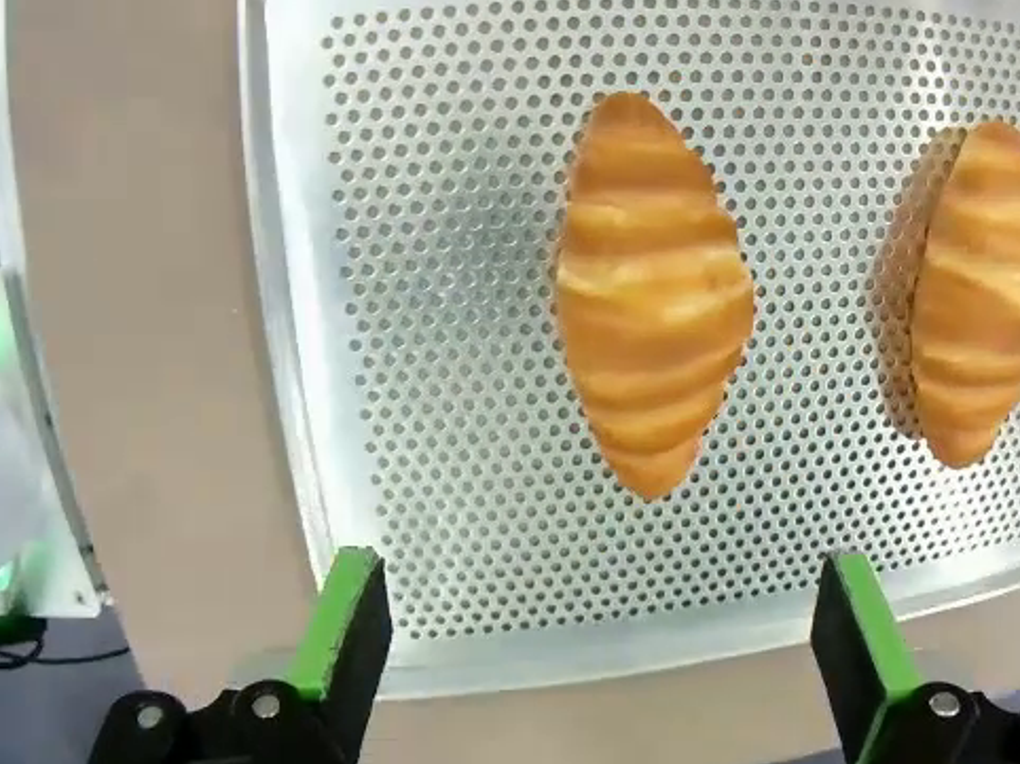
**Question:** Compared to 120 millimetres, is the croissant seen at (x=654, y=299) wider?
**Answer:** No.

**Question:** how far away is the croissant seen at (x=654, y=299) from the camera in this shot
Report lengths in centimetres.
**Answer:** 25

